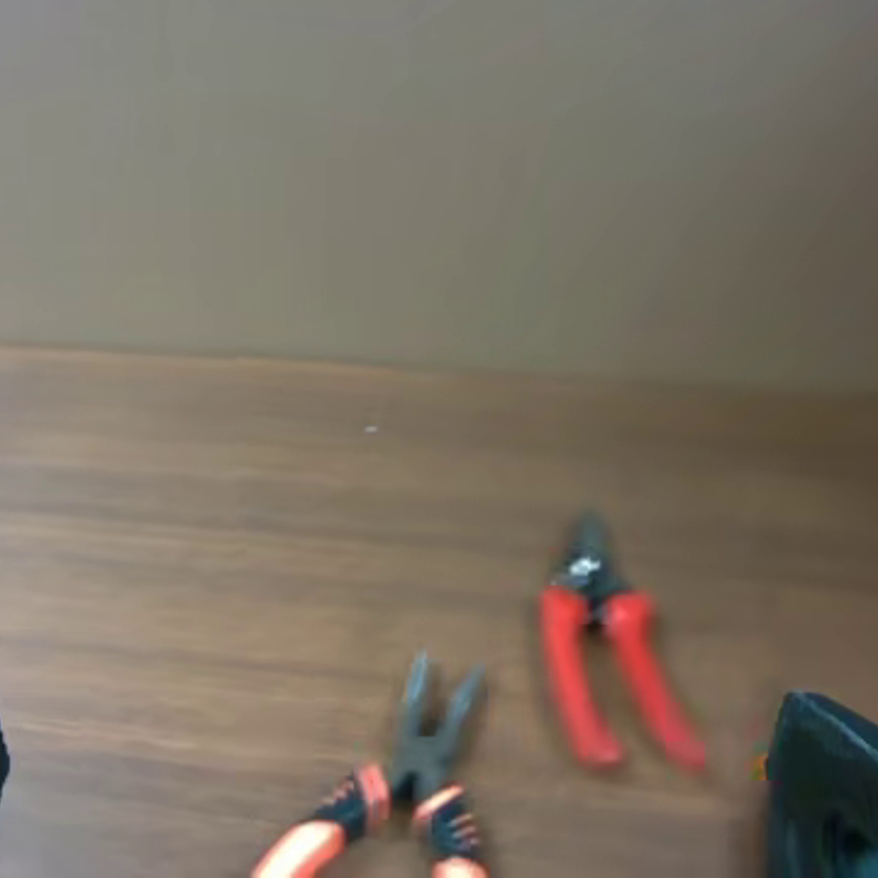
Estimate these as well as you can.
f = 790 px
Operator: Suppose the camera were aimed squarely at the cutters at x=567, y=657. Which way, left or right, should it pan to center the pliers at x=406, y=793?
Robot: left
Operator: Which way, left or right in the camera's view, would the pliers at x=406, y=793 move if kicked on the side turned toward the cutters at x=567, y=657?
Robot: left
